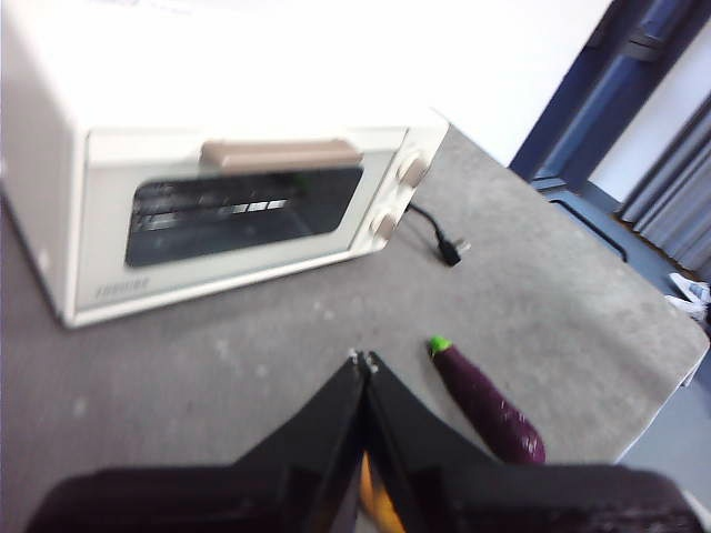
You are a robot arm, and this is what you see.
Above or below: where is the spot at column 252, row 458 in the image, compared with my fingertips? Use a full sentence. The spot at column 252, row 458 appears below the fingertips in the image.
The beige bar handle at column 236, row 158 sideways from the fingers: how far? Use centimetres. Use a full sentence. The side-to-side move that centers the gripper on the beige bar handle at column 236, row 158 is 8.9 cm to the left.
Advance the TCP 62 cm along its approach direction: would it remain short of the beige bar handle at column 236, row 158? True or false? False
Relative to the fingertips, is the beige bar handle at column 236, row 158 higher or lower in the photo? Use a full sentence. The beige bar handle at column 236, row 158 is higher in the photo.
